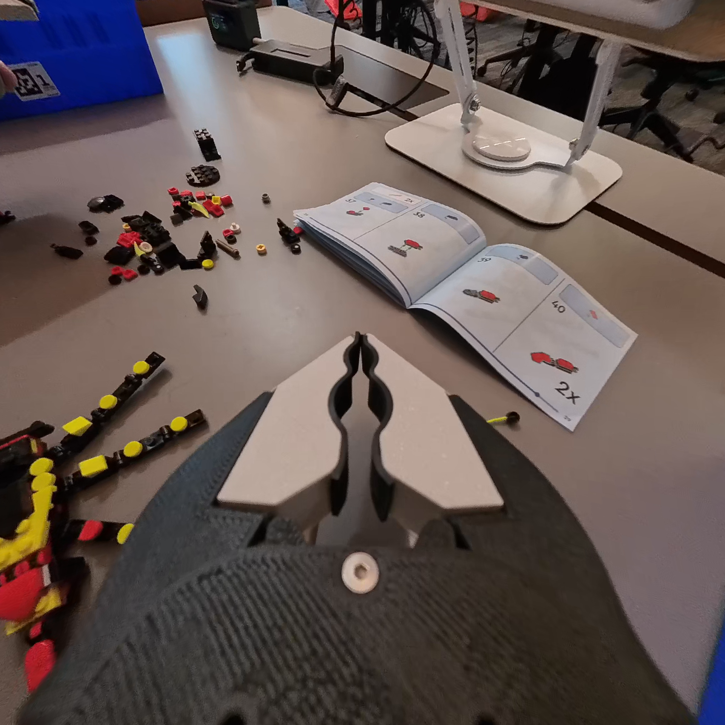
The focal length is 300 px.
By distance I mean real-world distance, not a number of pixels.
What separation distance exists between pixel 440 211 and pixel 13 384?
1.053ft

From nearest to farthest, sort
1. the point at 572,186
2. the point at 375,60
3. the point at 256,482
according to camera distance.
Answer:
1. the point at 256,482
2. the point at 572,186
3. the point at 375,60

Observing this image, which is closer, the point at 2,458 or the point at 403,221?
the point at 2,458

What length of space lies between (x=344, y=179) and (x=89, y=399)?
286mm

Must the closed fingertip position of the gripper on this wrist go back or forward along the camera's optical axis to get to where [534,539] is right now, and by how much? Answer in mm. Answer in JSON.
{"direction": "back", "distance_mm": 94}

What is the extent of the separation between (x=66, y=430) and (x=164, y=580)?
15.8 cm

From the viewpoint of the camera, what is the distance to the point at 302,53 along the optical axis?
17.08 inches

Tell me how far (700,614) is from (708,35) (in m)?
0.28

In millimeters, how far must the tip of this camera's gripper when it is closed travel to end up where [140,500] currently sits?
140

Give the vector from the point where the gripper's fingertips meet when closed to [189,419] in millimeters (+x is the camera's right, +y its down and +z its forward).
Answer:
(-96, 46, 17)

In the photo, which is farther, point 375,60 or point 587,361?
point 375,60

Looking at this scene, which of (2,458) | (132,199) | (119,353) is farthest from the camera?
(132,199)

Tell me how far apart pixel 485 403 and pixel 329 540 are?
116 millimetres

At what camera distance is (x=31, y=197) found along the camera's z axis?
11.08 inches

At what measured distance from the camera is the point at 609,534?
15.1 cm

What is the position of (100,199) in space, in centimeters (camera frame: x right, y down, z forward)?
(-23.5, -14.6, 27.3)

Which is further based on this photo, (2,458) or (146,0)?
(146,0)

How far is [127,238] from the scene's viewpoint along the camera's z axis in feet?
0.81

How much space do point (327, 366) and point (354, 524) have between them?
0.09 meters

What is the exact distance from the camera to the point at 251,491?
66mm

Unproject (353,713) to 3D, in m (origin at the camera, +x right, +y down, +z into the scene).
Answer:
(-0.001, 0.043, 0.037)

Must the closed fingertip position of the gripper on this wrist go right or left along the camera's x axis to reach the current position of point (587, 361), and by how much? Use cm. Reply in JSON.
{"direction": "right", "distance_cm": 14.8}

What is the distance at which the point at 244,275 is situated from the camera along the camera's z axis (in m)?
0.24

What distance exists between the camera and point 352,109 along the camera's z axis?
0.40 m

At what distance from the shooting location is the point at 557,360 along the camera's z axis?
199 mm

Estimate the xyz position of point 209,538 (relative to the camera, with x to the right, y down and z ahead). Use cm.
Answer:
(-2.9, 3.4, 5.8)

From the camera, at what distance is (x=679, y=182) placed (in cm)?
32.0
